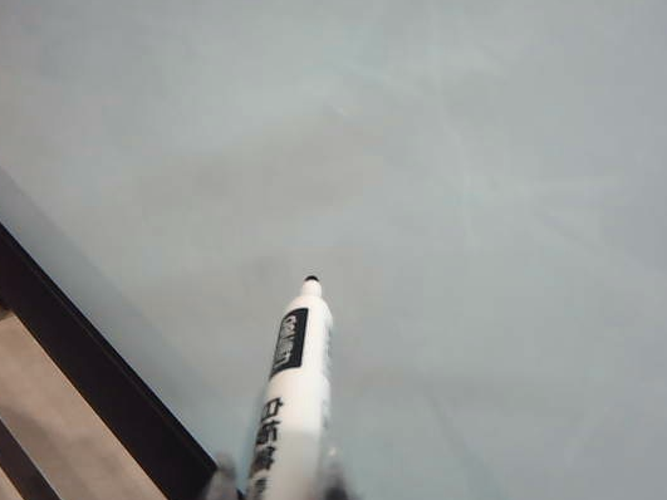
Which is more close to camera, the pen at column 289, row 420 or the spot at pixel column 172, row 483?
the pen at column 289, row 420
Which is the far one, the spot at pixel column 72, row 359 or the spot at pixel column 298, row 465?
the spot at pixel column 72, row 359
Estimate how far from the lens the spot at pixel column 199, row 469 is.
36.9 centimetres
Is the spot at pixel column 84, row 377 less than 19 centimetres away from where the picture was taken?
nope
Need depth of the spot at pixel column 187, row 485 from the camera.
36.2 centimetres
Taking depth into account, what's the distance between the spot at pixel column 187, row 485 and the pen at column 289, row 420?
29.4 centimetres
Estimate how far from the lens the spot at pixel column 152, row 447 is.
37.6 centimetres
